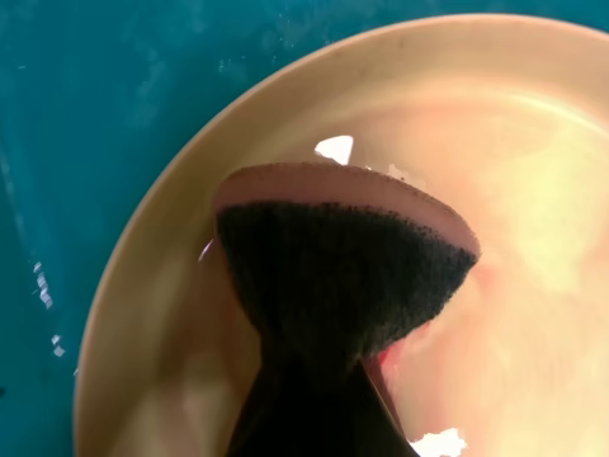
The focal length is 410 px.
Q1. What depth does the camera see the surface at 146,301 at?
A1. 10.3 cm

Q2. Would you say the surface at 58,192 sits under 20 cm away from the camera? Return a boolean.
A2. true

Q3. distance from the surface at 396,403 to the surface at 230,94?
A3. 9.3 cm

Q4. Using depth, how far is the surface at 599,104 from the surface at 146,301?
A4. 12.6 cm

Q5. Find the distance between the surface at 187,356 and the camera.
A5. 10.6 cm

